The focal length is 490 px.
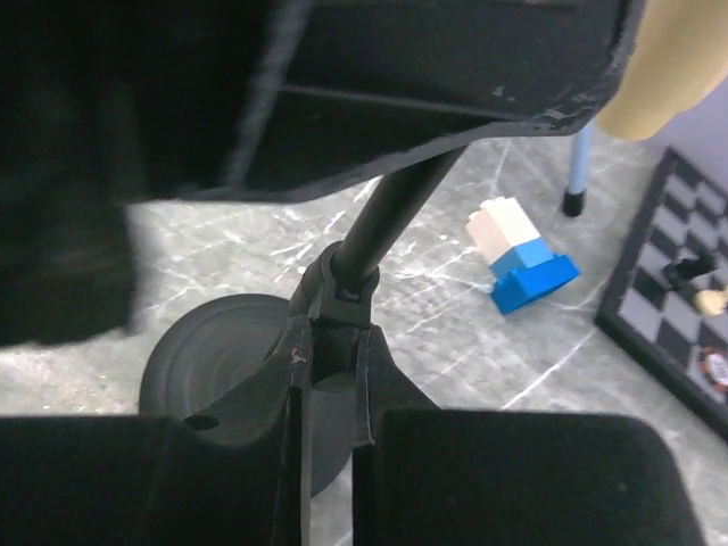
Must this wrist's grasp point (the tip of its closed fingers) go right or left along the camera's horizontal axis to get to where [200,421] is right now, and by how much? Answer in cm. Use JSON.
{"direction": "left", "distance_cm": 1.8}

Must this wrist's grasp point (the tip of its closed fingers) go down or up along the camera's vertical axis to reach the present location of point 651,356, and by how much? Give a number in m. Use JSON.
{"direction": "down", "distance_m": 0.047}

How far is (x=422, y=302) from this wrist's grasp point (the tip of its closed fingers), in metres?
0.199

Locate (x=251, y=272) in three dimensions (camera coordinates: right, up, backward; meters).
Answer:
(-0.069, 0.000, -0.301)

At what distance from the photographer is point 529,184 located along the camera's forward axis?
461 millimetres

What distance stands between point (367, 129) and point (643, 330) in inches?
15.82

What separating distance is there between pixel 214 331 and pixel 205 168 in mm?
223

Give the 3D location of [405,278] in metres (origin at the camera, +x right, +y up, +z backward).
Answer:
(0.029, -0.004, -0.347)

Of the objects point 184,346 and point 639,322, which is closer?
point 184,346

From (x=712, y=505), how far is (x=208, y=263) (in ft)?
1.287

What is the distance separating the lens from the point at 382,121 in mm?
64

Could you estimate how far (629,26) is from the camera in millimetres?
73

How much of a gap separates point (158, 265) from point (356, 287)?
18.2 centimetres

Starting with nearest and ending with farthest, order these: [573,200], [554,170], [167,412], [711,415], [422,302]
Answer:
[167,412] → [422,302] → [711,415] → [573,200] → [554,170]

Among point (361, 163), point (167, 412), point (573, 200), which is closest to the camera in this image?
point (361, 163)

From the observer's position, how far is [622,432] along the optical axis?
33 millimetres

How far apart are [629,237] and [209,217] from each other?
0.369 m

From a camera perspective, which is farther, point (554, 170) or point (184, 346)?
point (554, 170)

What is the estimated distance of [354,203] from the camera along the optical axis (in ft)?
1.186

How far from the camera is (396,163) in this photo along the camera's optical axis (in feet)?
0.228

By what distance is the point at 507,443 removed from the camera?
0.106ft

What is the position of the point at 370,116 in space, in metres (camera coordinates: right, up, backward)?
(0.001, 0.020, -0.062)

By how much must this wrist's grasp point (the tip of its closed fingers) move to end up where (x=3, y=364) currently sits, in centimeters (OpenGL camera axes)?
(-16.0, -2.5, -7.6)

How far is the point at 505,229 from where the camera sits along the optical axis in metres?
0.367

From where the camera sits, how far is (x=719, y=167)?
569 mm

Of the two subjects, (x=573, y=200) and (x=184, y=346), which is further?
(x=573, y=200)

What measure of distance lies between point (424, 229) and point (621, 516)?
1.157 feet
